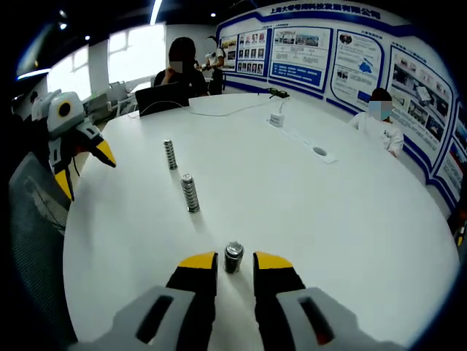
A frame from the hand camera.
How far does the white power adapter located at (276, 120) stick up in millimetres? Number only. 40
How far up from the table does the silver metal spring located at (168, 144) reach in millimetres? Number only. 54
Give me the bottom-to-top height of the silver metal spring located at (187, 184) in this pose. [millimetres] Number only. 57
